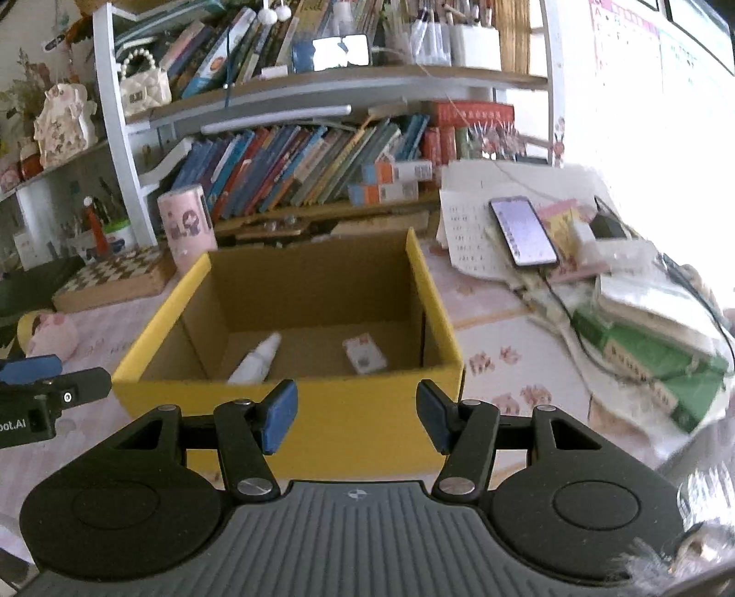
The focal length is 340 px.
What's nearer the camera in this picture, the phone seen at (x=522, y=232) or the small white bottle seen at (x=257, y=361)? The closer one is the small white bottle.
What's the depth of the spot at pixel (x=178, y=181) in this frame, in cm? The spot at pixel (x=178, y=181) sits about 65.6 centimeters away.
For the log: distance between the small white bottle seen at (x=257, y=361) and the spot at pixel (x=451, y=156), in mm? Approximately 620 millimeters.
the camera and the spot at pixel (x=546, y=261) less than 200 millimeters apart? no
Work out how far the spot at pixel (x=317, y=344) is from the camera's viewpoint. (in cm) Estimated at 39.2 centimeters.
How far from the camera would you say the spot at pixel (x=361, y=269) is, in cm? It's 37.5 centimeters away.
